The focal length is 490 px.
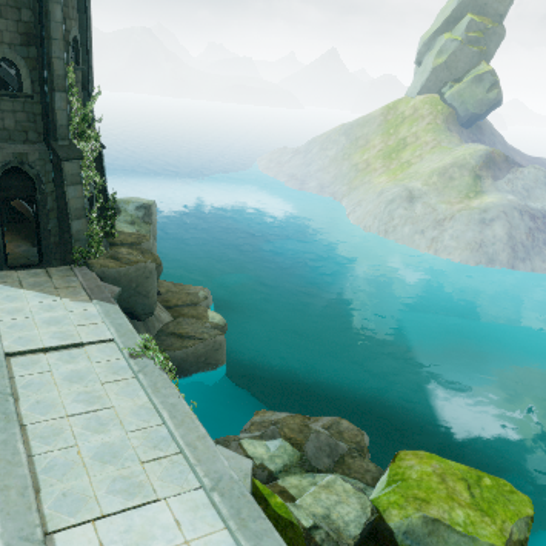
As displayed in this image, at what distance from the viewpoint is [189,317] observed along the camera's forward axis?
81.6 feet

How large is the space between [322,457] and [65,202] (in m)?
12.4

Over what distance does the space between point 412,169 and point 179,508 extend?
176 ft

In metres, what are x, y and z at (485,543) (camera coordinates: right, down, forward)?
(4.90, 6.31, 11.11)

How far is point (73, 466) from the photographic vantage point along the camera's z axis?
28.9 feet

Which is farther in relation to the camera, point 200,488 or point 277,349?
point 277,349

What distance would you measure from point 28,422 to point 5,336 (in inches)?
154

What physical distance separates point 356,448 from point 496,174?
4199 cm

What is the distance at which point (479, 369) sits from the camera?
36432mm

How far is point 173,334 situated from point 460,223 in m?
32.4

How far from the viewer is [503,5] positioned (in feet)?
225

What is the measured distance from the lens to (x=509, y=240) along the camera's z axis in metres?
44.1

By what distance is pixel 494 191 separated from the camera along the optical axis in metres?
48.9

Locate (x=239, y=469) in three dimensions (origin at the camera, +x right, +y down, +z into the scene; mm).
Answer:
(-665, 3837, 9108)

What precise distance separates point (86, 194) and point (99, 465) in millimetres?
12189

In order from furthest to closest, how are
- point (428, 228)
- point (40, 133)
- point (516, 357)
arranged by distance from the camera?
point (428, 228) > point (516, 357) > point (40, 133)

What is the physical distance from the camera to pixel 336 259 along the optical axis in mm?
49502

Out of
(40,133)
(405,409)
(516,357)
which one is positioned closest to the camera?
(40,133)

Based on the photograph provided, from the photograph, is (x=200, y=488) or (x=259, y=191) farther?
(x=259, y=191)

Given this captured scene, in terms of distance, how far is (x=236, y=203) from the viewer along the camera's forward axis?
68.6 metres

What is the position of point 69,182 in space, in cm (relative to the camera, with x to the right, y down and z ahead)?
(-724, -313, 1746)

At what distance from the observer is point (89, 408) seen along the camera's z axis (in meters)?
10.5

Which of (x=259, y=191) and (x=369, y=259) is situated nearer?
(x=369, y=259)
